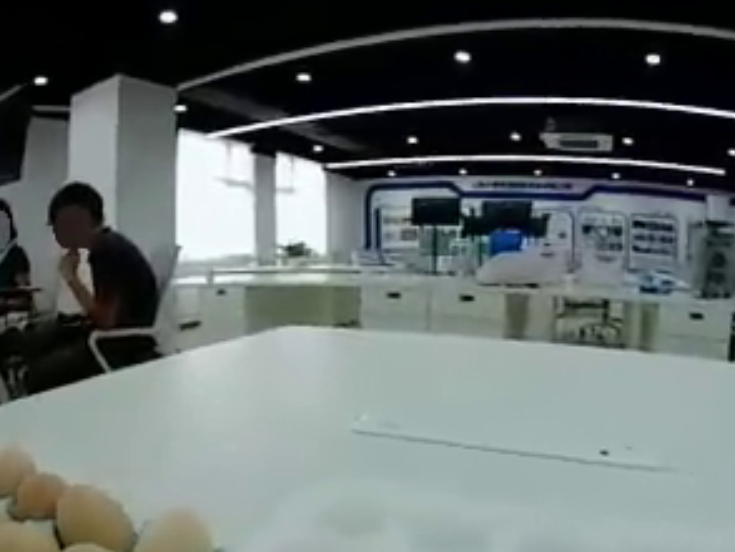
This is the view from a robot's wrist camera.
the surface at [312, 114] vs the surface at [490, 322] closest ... surface at [490, 322]
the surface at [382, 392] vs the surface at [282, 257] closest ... surface at [382, 392]
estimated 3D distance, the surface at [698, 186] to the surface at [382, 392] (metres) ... 6.36
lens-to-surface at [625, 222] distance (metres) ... 5.76
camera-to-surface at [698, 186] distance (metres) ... 5.43
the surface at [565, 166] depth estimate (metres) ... 6.01
